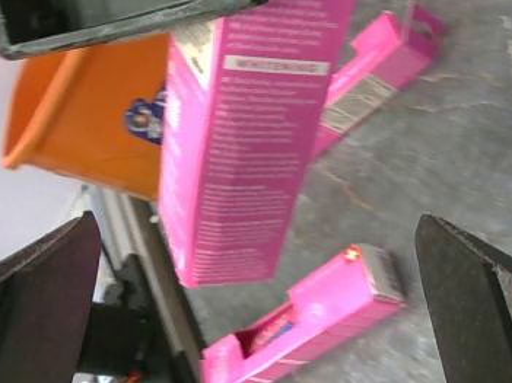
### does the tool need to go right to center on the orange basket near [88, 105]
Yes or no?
no

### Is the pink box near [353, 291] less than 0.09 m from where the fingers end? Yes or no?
no

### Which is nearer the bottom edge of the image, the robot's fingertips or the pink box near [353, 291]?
the pink box near [353, 291]

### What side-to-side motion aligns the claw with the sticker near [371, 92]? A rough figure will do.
right: 8 cm

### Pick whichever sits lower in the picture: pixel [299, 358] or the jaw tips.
pixel [299, 358]

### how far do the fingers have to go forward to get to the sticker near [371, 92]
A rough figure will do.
roughly 21 cm

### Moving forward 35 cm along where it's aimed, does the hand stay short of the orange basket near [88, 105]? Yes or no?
no

